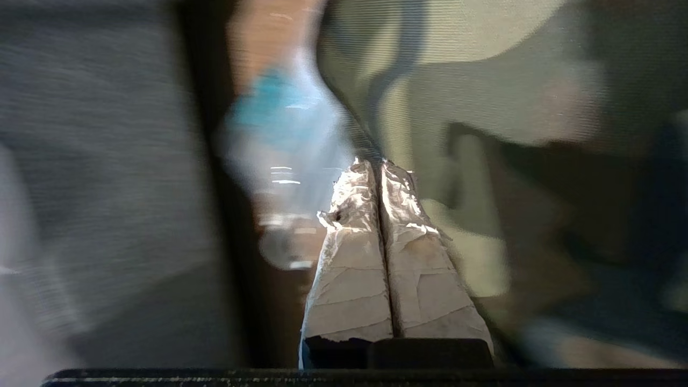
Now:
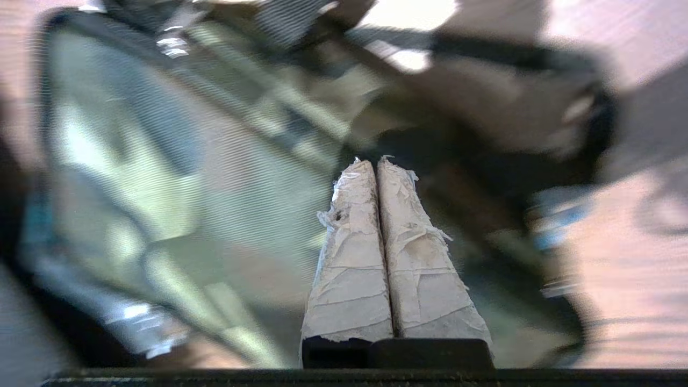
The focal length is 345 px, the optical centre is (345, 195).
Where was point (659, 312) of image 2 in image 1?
out of view
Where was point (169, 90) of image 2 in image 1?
out of view
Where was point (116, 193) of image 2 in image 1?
[422, 51]
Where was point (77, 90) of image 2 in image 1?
out of view
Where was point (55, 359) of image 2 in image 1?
[207, 238]
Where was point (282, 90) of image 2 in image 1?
out of view
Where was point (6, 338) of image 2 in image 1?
[183, 204]
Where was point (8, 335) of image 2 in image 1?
[185, 202]
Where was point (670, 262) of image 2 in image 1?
out of view
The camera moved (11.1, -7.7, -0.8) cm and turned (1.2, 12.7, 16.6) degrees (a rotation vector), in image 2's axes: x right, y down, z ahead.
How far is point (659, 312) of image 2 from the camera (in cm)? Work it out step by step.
Same point in image 1: out of view, so can't triangulate
Estimated depth ≈ 35.2 cm
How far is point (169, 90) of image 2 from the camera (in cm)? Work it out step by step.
Same point in image 1: out of view, so can't triangulate
Estimated depth ≈ 16.5 cm
